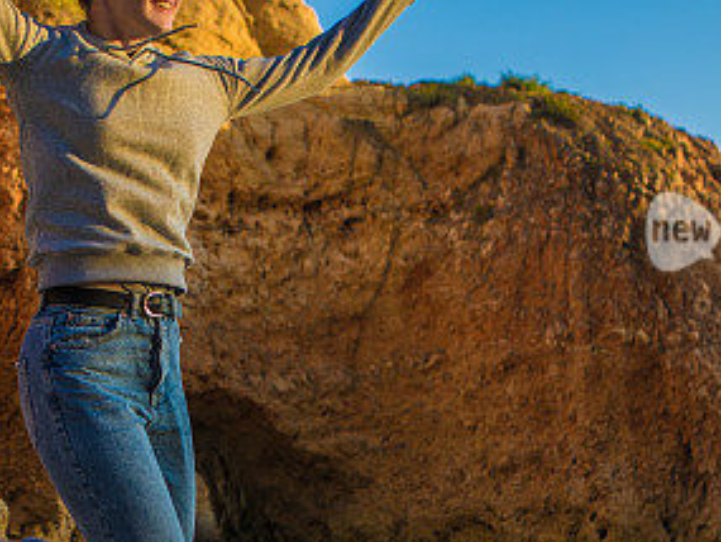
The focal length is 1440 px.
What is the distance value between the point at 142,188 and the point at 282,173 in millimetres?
9690

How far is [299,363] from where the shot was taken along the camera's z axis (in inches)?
499

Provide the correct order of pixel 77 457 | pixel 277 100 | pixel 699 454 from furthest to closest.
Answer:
pixel 699 454 > pixel 277 100 > pixel 77 457

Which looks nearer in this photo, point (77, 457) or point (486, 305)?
point (77, 457)

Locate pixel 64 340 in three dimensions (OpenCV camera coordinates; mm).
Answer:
(-648, 153, 3114)

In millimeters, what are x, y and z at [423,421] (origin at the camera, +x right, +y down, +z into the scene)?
(527, 1284, 12497)

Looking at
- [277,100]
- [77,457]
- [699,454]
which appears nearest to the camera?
[77,457]

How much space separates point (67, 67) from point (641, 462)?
9343mm

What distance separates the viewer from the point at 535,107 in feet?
43.5

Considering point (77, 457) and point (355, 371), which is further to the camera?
point (355, 371)

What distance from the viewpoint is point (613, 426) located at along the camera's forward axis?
474 inches

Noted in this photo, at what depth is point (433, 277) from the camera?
495 inches

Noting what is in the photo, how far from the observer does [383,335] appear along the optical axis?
1265cm

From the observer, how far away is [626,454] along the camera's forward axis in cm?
1199

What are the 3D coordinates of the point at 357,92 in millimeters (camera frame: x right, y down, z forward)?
(-30, -1665, 13474)

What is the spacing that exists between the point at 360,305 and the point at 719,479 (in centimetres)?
326

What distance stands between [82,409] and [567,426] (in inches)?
367

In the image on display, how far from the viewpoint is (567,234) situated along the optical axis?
40.6 ft

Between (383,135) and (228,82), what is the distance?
9.58 m

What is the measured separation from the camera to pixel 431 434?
1249 cm

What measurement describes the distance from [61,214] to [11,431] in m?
7.46

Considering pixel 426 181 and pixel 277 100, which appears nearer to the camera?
pixel 277 100

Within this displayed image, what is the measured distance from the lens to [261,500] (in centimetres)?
1367
